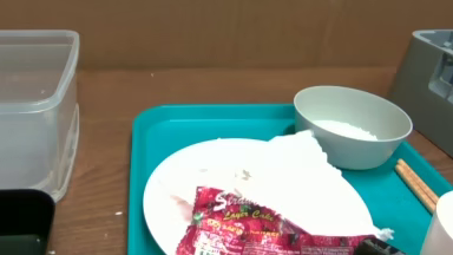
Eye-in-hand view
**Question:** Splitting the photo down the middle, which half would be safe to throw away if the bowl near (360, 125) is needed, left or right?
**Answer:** left

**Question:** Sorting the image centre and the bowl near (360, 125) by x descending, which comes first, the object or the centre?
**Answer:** the object

